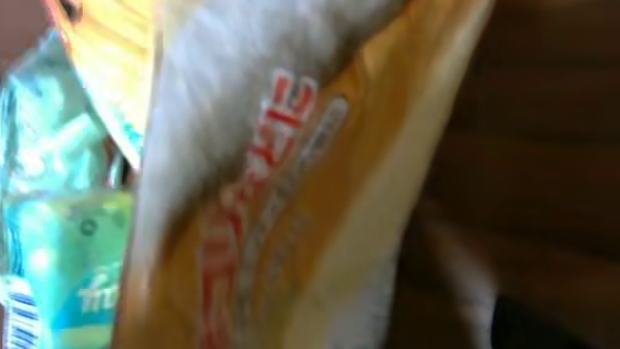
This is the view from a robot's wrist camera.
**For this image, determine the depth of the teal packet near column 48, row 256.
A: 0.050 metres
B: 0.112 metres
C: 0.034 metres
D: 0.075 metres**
B

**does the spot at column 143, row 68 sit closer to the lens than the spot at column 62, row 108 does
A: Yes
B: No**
A

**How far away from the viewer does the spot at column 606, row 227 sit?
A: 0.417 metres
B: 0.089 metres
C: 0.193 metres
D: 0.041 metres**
B

